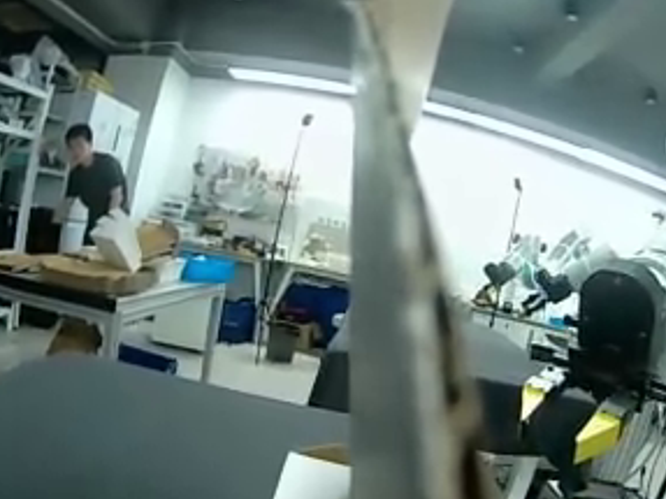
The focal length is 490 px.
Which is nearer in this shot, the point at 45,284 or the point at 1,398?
the point at 1,398

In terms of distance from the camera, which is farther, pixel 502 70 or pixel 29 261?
pixel 502 70

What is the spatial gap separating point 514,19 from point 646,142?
211.2 cm

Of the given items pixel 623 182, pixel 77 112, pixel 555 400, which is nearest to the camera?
pixel 555 400

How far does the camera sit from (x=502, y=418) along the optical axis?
111.4cm

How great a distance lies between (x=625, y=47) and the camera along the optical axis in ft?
11.187

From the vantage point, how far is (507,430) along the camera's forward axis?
1.112 m

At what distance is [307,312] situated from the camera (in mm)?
4098

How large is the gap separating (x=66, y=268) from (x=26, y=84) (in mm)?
2089

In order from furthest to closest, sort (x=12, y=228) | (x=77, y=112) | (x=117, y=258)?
(x=77, y=112)
(x=12, y=228)
(x=117, y=258)

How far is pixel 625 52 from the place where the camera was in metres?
3.484

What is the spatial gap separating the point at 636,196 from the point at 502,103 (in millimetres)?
2016

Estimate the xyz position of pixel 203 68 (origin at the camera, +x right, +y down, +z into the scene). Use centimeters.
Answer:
(-135.7, -193.3, 476.4)

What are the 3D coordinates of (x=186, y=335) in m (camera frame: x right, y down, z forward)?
(-1.133, 0.632, 3.610)

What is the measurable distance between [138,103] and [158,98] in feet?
0.686

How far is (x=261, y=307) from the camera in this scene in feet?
13.792

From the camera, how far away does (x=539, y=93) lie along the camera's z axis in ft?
14.609

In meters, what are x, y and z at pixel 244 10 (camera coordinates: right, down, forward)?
(-0.896, -2.427, 4.437)

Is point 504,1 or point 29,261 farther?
point 504,1

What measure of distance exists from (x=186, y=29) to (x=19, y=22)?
66.67 inches

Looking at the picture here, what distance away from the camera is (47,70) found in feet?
9.459

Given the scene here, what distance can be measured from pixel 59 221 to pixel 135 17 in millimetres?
2065

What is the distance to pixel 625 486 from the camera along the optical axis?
4.815 ft
